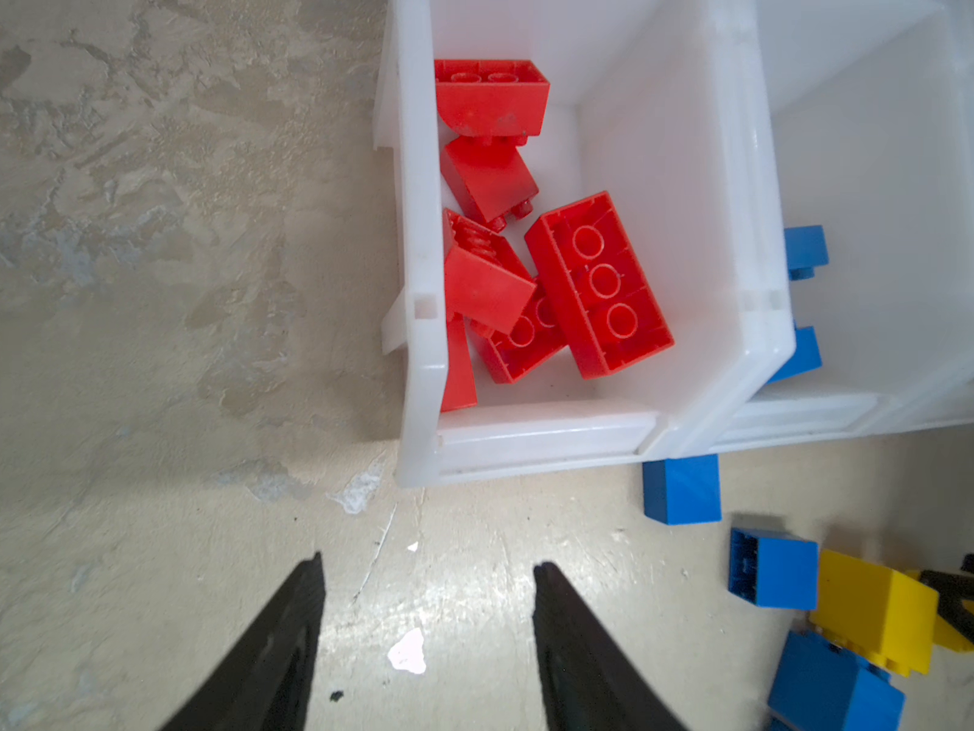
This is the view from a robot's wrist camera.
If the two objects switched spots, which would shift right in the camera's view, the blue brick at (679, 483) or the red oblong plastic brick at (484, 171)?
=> the red oblong plastic brick
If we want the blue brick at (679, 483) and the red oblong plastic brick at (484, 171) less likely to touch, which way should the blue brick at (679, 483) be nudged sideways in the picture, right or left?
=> right
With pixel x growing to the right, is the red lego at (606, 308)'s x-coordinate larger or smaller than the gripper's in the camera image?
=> larger
